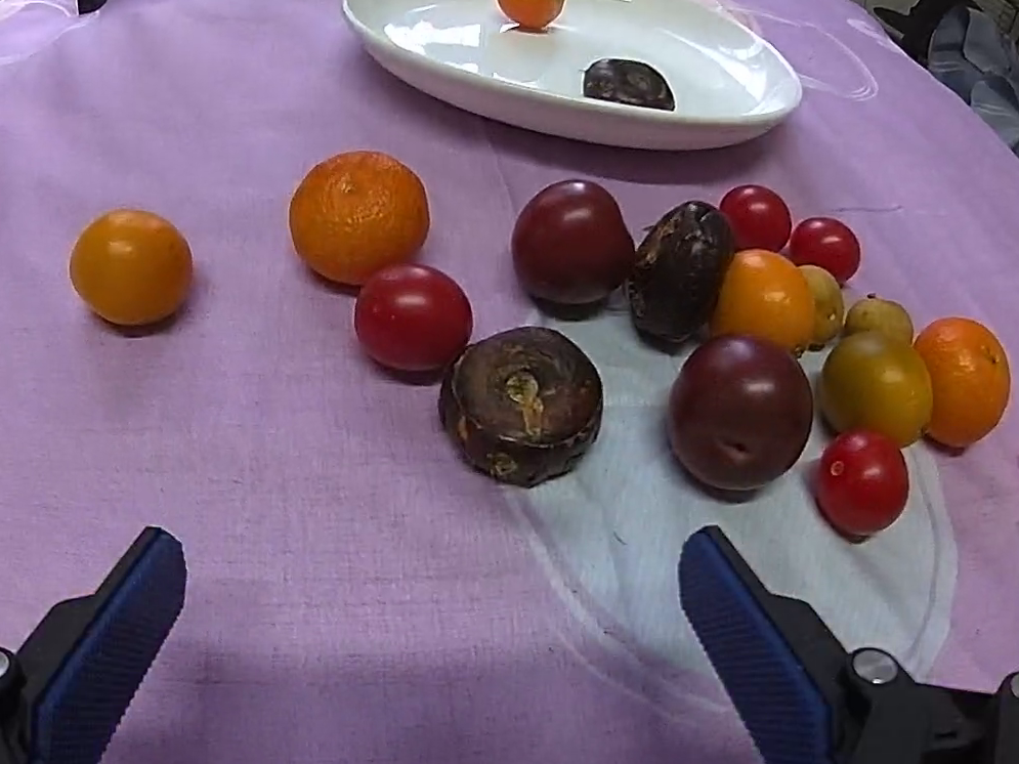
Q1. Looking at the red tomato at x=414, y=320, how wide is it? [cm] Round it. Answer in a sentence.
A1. From the image, the width of the red tomato at x=414, y=320 is estimated at 3 centimeters.

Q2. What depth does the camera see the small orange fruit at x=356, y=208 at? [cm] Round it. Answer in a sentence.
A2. The depth at the small orange fruit at x=356, y=208 is 18 centimeters.

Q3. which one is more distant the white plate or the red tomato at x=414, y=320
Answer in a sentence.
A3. Between the red tomato at x=414, y=320 and the white plate, the one that lies farther from the camera is the white plate.

